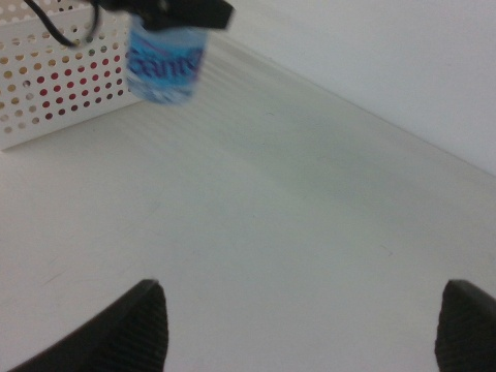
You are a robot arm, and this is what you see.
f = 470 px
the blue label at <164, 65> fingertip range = 0.31 metres
